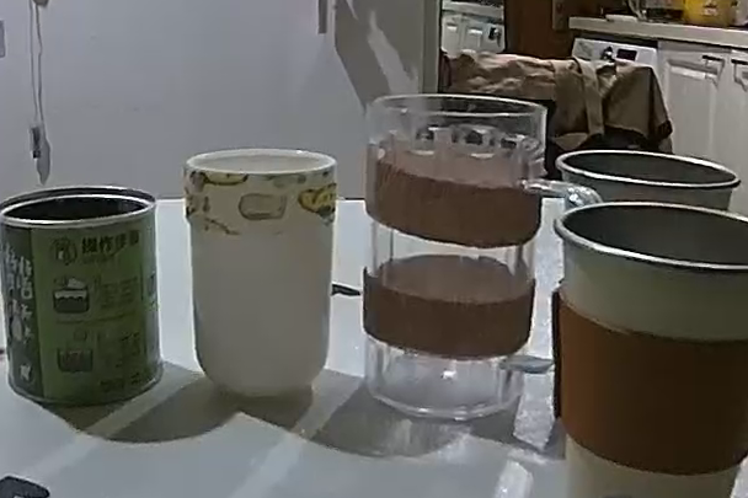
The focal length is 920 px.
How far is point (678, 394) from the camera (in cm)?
24.5
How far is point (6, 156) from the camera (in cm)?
132.3
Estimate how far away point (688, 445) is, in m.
0.251
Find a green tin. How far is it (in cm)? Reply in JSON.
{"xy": [78, 250], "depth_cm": 36.9}
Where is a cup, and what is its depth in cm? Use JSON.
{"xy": [255, 205], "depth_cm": 36.0}
